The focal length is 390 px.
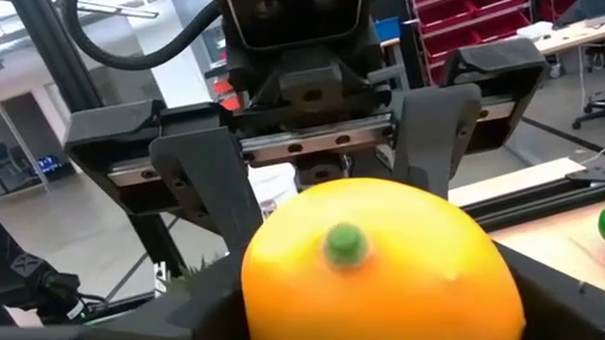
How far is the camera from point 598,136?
2521 millimetres

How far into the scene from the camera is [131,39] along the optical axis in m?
4.916

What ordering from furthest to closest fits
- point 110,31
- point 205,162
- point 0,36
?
1. point 110,31
2. point 0,36
3. point 205,162

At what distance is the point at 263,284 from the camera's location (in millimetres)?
66

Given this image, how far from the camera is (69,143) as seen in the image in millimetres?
139

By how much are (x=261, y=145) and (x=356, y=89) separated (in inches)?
1.75

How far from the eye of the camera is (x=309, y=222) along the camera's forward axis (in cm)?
6.7

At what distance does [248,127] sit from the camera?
15.9 centimetres

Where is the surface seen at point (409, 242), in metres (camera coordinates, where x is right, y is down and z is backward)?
(0.018, 0.012, -0.061)

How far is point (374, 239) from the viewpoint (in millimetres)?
61

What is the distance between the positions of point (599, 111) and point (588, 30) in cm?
81.8

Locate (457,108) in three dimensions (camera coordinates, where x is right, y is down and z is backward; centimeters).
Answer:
(5.5, -2.2, -13.4)

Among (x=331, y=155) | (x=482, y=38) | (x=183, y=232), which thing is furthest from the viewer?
(x=482, y=38)

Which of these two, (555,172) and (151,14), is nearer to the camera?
(555,172)

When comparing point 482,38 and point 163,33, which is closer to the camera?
point 482,38

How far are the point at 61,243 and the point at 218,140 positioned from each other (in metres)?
4.839

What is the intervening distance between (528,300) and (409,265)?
0.104ft

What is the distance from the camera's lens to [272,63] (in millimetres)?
151

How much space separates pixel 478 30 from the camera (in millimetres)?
3775

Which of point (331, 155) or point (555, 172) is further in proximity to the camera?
point (555, 172)

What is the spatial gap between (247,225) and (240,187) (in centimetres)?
1.4

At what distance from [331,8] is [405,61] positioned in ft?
13.982

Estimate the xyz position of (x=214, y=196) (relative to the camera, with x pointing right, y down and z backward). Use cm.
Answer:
(-3.0, 0.9, -13.5)
